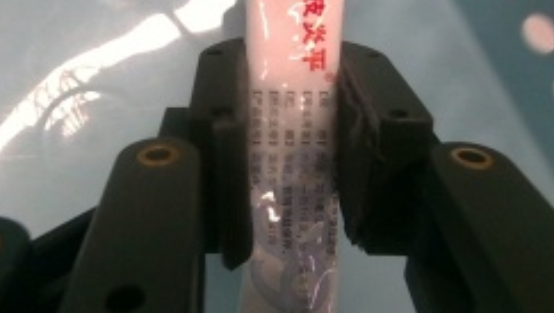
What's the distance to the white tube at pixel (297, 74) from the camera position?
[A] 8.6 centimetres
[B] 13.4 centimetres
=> A
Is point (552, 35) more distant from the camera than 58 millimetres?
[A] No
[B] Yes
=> B
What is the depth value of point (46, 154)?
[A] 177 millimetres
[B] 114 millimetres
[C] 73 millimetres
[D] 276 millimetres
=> B
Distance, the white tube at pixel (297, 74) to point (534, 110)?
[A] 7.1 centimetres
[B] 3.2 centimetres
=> A
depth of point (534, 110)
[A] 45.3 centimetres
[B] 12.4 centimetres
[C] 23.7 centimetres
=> B
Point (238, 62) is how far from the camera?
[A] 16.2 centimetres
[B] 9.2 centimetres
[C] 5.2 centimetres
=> B
